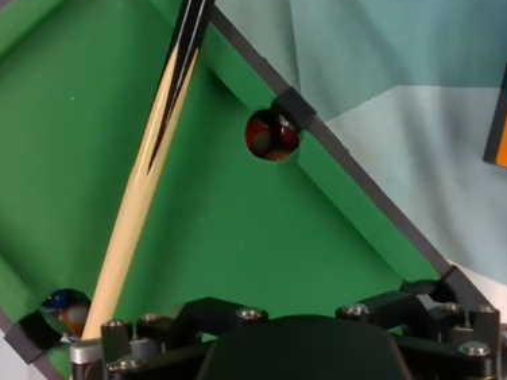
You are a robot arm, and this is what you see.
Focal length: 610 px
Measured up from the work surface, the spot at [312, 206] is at 5.0 centimeters.
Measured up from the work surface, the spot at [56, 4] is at 6.8 centimeters.
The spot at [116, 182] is 5.3 centimeters above the work surface.
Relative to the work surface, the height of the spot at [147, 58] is 5.5 centimeters.
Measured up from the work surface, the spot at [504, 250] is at 0.0 centimeters.
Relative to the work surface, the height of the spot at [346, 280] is 5.0 centimeters.
